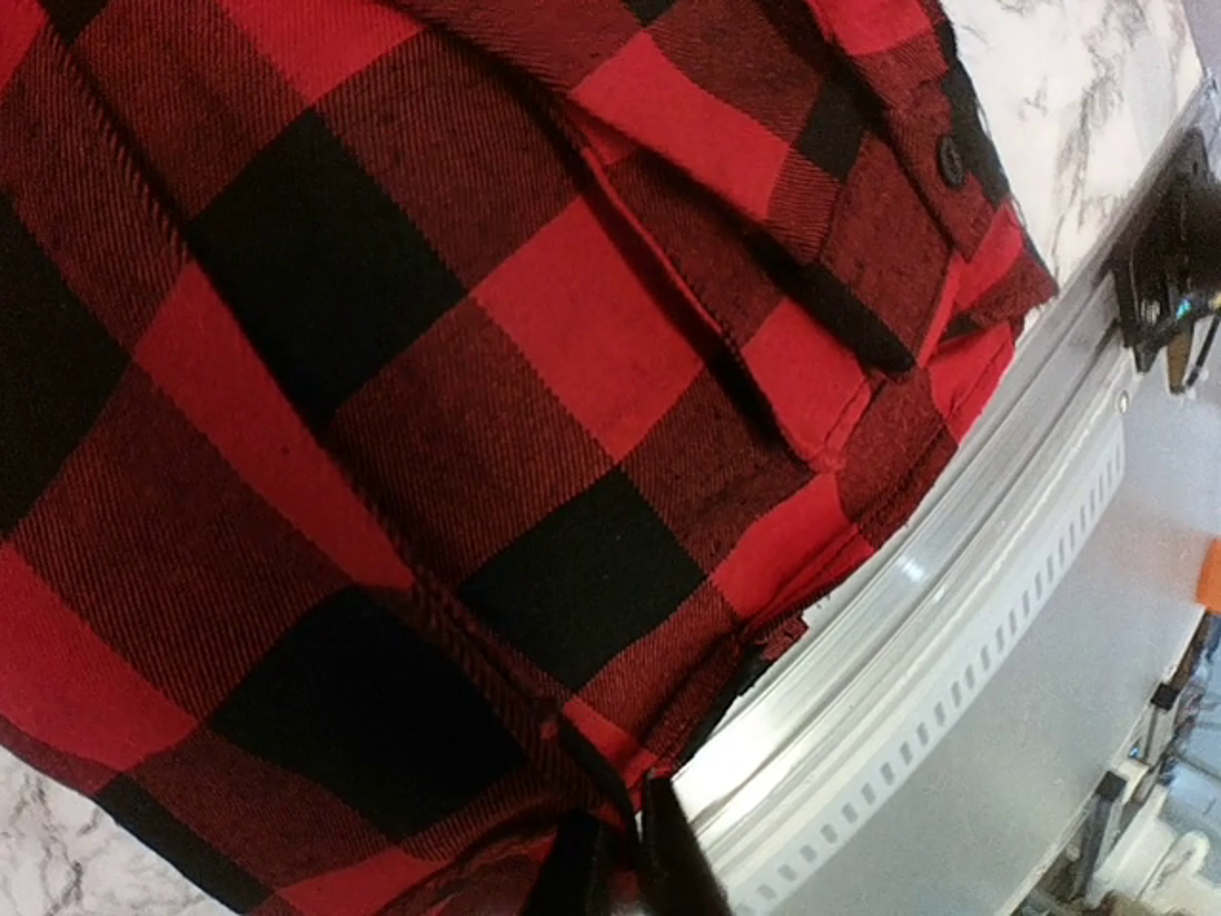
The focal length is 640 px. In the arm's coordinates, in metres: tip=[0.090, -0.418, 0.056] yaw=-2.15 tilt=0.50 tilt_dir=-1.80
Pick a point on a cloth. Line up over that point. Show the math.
Cloth: pixel (472, 357)
Going straight down, the gripper lands at: (540, 686)
Offset right in the image ≈ -0.009 m
Offset up in the image ≈ 0.067 m
Image right, in the arm's axes = (cos(yaw), sin(yaw)) = (cos(-2.15), sin(-2.15)) = (-0.547, -0.837)
Image up, in the arm's axes = (-sin(yaw), cos(yaw)) = (0.837, -0.547)
Move = offset right * image right + offset up * image up = -0.009 * (-0.547, -0.837) + 0.067 * (0.837, -0.547) = (0.061, -0.029) m
Goal = tip + move = (0.090, -0.418) + (0.061, -0.029) = (0.151, -0.447) m
Length of the move = sqrt(0.061^2 + (-0.029)^2) = 0.068 m
Lined up to begin with (within 0.02 m)? 0.068 >= 0.02, so no
